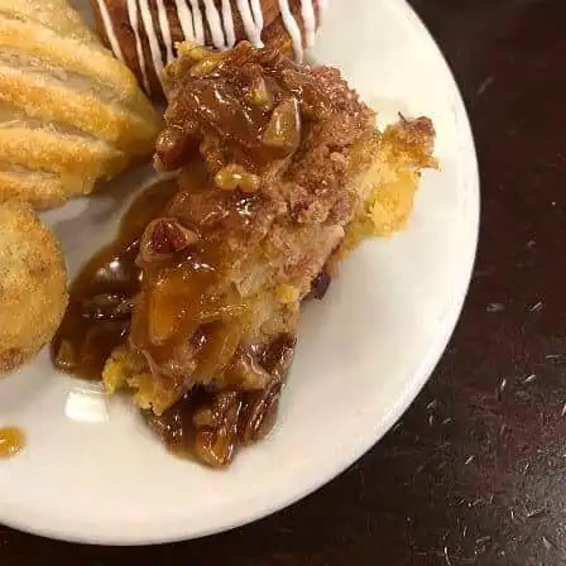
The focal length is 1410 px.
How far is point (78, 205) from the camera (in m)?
0.421
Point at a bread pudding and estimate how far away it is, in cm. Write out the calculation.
Position in the image: (248, 235)
Edge pixels: (168, 444), (320, 68)
Size in pixels = sqrt((320 - 168)**2 + (444 - 68)**2) = 406 px
Real size ~ 10.9 cm
Distance = focal length * real size / size in pixels = 1410 * 10.9 / 406 = 37.9 cm
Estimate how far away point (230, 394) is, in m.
0.379
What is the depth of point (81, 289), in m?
0.406
